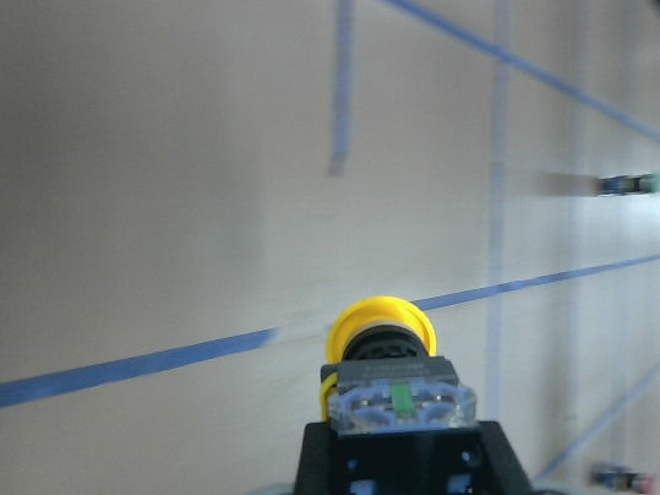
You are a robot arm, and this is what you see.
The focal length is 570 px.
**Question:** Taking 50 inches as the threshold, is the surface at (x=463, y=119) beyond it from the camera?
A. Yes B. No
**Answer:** B

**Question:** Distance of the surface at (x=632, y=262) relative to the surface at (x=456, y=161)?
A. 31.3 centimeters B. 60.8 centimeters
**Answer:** B

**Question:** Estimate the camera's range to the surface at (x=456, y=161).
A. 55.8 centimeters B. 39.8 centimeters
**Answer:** A

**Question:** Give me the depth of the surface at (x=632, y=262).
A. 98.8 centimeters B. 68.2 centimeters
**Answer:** A

